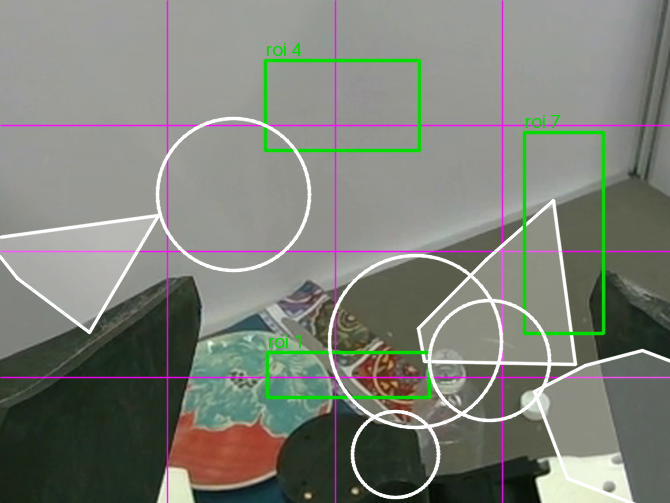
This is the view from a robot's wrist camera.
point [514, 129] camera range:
39.6 in
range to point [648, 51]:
40.9 in
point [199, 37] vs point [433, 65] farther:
Point [433, 65]
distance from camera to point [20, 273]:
31.5 in
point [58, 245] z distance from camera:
31.6 in
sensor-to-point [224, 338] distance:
33.9 in
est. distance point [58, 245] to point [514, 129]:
25.2 in
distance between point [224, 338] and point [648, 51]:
30.7 in
